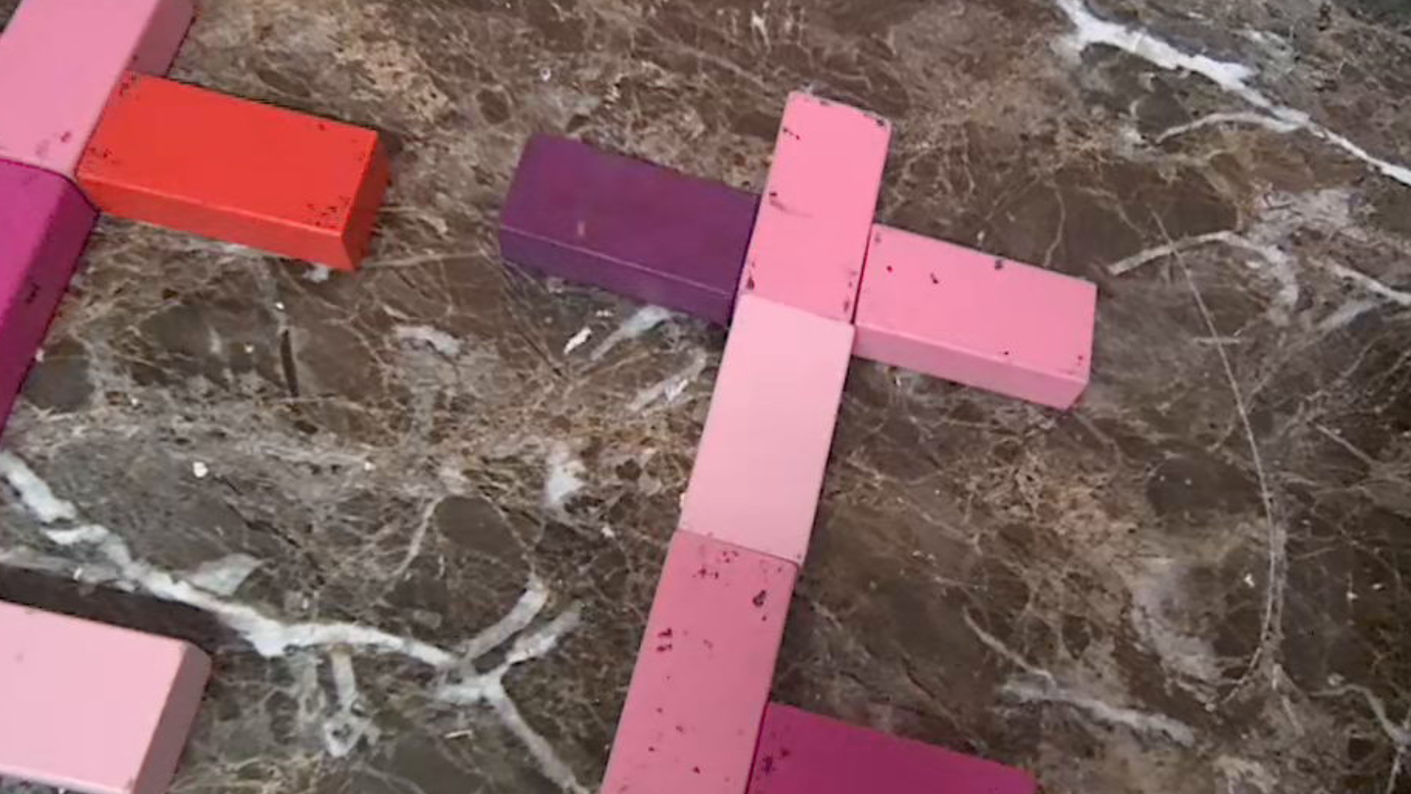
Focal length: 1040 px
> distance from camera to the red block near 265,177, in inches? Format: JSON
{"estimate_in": 9.6}
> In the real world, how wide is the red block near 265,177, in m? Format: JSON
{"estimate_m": 0.032}
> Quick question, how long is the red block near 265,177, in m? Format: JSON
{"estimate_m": 0.066}
